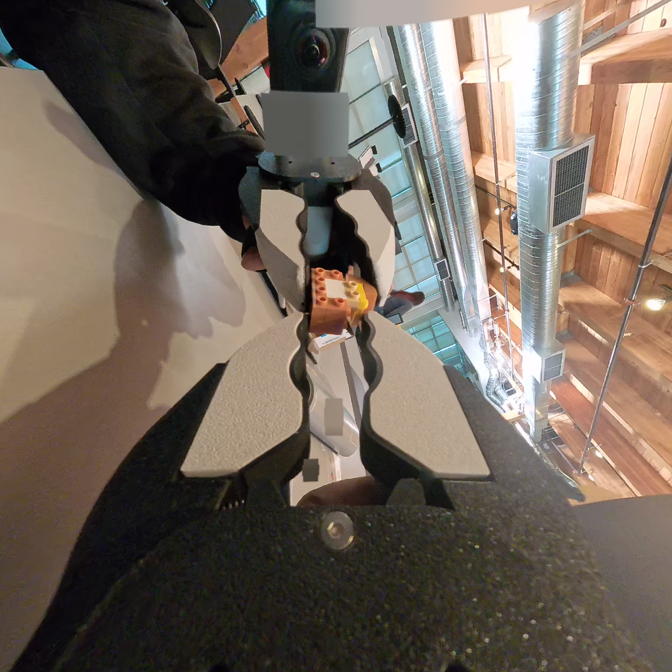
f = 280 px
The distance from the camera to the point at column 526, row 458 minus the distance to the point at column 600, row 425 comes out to -4.30 m.
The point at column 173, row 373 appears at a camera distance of 0.20 m.
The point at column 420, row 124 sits 4.45 m from the camera.
